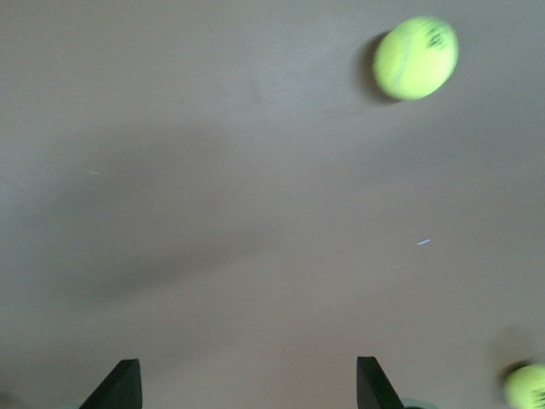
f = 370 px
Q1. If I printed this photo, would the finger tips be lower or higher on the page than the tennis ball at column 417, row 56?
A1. lower

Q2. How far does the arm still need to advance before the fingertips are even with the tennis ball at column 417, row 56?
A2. 16.9 centimetres

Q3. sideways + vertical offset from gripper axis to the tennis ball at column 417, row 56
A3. 13.6 centimetres to the right; 18.9 centimetres up

